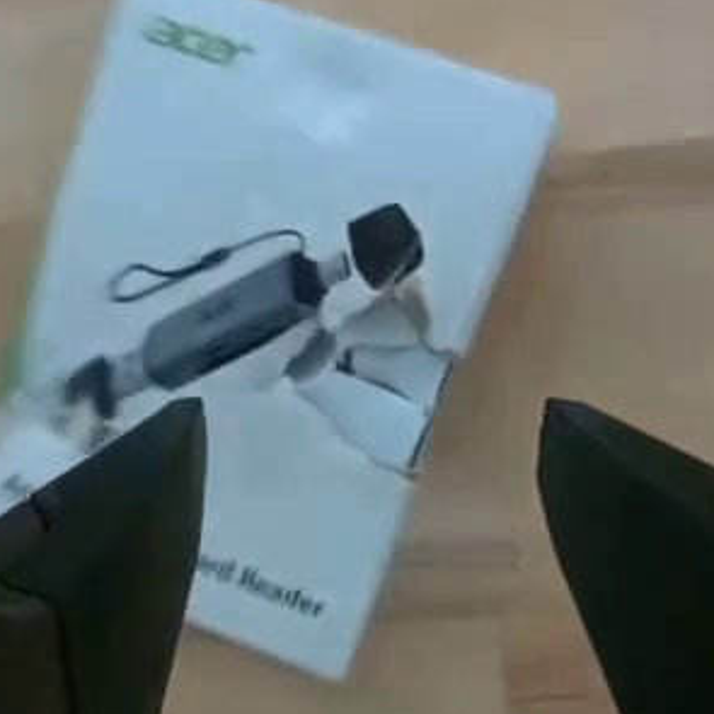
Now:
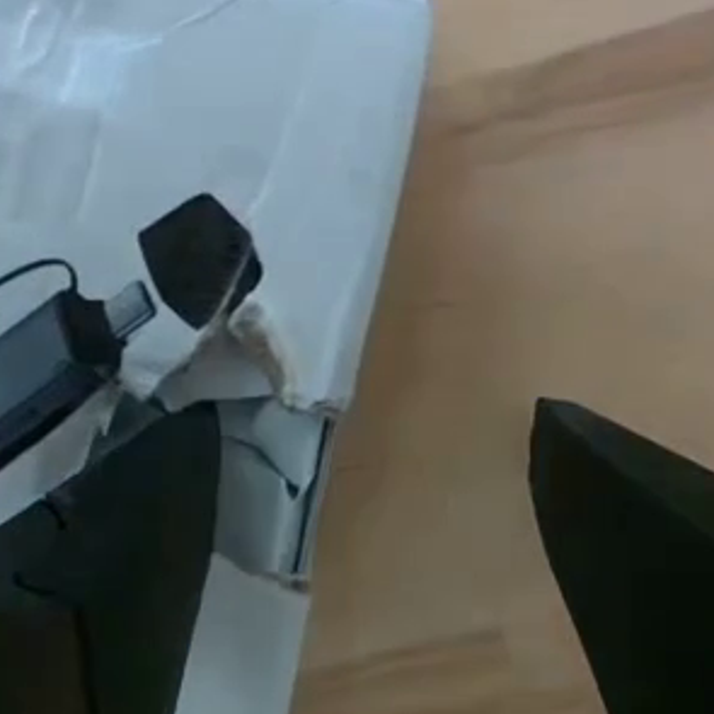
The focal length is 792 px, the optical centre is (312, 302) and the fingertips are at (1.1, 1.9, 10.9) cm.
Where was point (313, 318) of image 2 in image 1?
[452, 293]
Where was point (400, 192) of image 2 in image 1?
[519, 222]
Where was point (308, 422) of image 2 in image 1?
[439, 361]
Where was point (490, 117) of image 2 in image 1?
[580, 180]
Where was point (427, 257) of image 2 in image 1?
[533, 265]
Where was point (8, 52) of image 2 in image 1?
[287, 100]
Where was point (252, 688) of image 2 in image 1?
[355, 548]
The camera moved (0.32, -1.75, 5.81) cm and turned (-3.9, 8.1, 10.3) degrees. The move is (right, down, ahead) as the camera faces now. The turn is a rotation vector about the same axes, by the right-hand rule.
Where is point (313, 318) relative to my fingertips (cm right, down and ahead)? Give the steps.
Match in image 1: (452, 293)
Lens distortion: small
With the camera's turn undone = (452, 293) rotated by (3.9, -8.1, -10.3) degrees = (331, 225)
Parallax in y = 225 - 318 = -93 px
Pixels from centre = 225 - 302 = -77 px
Depth = (focal length × move down - pixels from centre × move ahead) / parallax = (792 × (-1.75) - (-77) × 5.81) / (-93) = (-1386 - (-447.37)) / (-93) = -938.63 / (-93) = 10.1 cm
Right of the camera = (x - centre x) × depth / focal length = (313 - 312) × 10.1 / 792 = 0.0 cm
Down from the camera = (y - centre y) × depth / focal length = (318 - 302) × 10.1 / 792 = 0.2 cm
Offset = (right, down, depth) - fingertips = (0.0, 0.2, 10.1) - (1.1, 1.9, 10.9) = (-1.1, -1.7, -0.8) cm
Between the fingers? no
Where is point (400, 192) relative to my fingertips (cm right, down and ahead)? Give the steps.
Match in image 1: (519, 222)
Lens distortion: small
With the camera's turn undone = (519, 222) rotated by (3.9, -8.1, -10.3) degrees = (383, 145)
Parallax in y = 145 - 192 = -47 px
Pixels from centre = 145 - 302 = -157 px
Depth = (focal length × move down - pixels from centre × move ahead) / parallax = (792 × (-1.75) - (-157) × 5.81) / (-47) = (-1386 - (-912.17)) / (-47) = -473.83 / (-47) = 10.1 cm
Right of the camera = (x - centre x) × depth / focal length = (400 - 312) × 10.1 / 792 = 1.1 cm
Down from the camera = (y - centre y) × depth / focal length = (192 - 302) × 10.1 / 792 = -1.4 cm
Offset = (right, down, depth) - fingertips = (1.1, -1.4, 10.1) - (1.1, 1.9, 10.9) = (0.0, -3.3, -0.8) cm
Between the fingers? no
